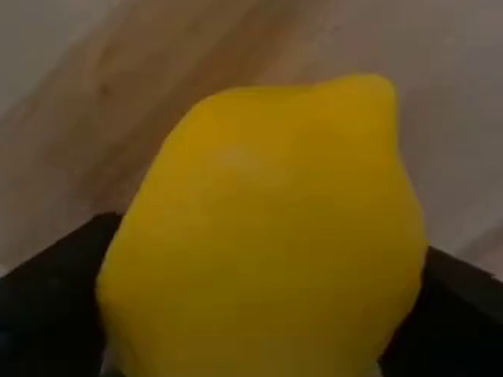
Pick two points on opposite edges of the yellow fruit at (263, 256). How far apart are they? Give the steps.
Physical span ~ 5.0 cm
Endpoints: (100, 274), (423, 239)
Span in the image = sqrt((423 - 100)**2 + (274 - 239)**2) = 325 px
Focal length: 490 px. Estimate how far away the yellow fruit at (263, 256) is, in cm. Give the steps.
Depth = focal length * physical span / span in the image = 490 * 5.0 / 325 = 7.5 cm
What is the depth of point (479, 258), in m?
0.121
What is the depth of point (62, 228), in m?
0.110
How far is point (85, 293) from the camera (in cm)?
7.8
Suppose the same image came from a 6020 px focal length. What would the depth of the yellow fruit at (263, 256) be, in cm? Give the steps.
Depth = focal length * physical span / span in the image = 6020 * 5.0 / 325 = 92.6 cm
